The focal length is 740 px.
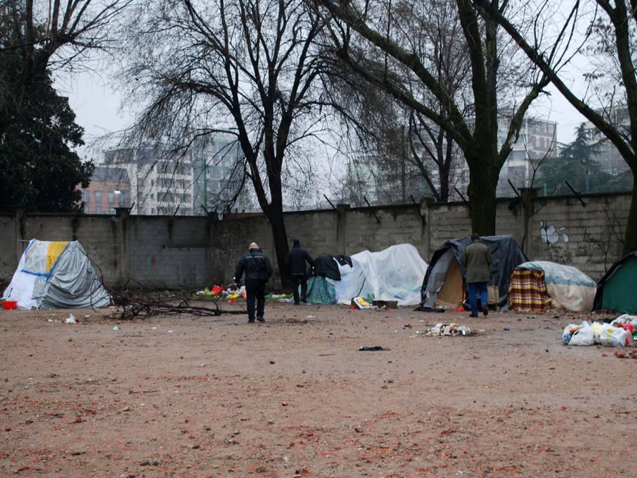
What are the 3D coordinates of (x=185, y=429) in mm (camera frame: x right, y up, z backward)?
(-1093, -1562, -6104)

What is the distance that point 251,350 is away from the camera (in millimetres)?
10891

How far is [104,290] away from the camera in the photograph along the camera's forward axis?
2125 centimetres

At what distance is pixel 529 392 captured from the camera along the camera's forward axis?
738 cm

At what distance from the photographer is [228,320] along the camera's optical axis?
52.9ft

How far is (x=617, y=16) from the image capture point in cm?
1587

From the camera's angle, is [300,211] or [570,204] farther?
[300,211]

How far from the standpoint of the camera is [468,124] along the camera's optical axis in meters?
29.9

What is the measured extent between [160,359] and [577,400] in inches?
217

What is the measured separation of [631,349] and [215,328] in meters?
7.45

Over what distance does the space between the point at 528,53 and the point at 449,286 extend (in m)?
6.01

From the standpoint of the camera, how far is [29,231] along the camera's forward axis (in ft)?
88.7

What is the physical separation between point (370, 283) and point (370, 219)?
167 inches

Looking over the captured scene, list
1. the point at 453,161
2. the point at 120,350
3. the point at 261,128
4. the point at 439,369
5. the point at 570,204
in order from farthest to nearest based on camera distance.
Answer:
the point at 453,161
the point at 261,128
the point at 570,204
the point at 120,350
the point at 439,369

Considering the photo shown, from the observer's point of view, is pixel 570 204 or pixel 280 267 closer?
pixel 570 204

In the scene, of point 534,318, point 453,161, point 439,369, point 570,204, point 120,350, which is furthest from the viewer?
point 453,161

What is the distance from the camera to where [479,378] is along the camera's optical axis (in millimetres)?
8195

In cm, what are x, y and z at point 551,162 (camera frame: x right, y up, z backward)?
(1767, 583, -5674)

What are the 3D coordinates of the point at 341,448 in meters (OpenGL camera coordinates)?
(0.17, -1.54, -5.49)

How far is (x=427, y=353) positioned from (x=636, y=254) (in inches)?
273

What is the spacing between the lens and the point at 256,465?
5157 mm

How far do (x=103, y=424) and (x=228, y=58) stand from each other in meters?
18.9

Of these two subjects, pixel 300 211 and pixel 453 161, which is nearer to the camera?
pixel 300 211
